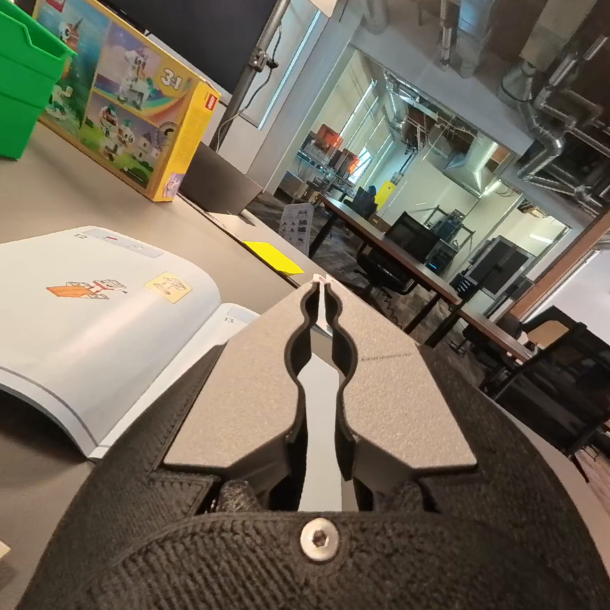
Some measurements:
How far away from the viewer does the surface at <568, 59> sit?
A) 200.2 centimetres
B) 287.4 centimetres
B

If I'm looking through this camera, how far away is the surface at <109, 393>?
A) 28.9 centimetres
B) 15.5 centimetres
B

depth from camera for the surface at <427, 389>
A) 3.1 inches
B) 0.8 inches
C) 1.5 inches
A

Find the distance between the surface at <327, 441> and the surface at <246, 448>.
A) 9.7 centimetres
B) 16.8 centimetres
B

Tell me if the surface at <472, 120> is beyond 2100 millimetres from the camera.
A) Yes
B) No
A

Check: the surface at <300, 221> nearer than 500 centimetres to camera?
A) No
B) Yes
B

